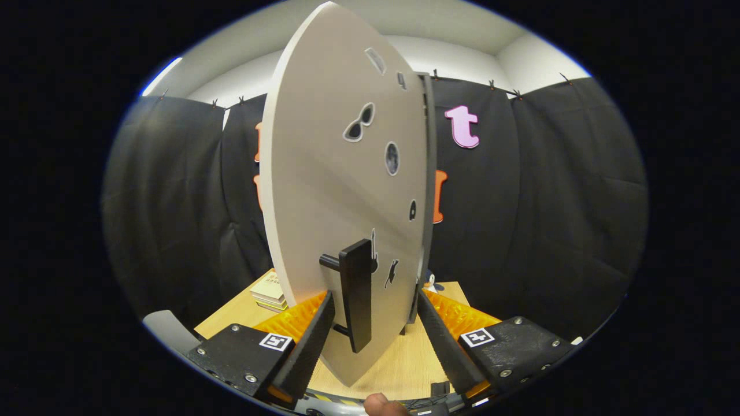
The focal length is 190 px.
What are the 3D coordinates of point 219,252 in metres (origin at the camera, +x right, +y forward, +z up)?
(-0.913, 0.814, -0.250)

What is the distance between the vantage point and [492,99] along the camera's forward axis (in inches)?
27.01

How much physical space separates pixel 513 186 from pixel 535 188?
0.143 m

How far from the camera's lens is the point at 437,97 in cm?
74.2

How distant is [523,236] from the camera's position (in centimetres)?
79.9

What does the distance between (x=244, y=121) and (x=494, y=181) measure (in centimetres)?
146.4

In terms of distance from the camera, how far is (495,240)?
0.851 meters

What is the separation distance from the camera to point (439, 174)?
32.79 inches

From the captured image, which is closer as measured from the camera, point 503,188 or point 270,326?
point 270,326

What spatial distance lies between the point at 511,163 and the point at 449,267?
715mm

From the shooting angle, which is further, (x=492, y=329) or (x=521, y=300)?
(x=521, y=300)

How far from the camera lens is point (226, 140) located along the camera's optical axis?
802 millimetres

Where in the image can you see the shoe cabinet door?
(335, 173)

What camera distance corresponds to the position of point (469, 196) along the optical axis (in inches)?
32.82

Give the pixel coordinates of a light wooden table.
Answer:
[399,357]

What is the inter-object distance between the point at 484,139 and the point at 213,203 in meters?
1.520

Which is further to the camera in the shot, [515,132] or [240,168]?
[240,168]

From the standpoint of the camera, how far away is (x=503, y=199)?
80.4 cm

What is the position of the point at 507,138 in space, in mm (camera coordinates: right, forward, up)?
(686, 729, 458)
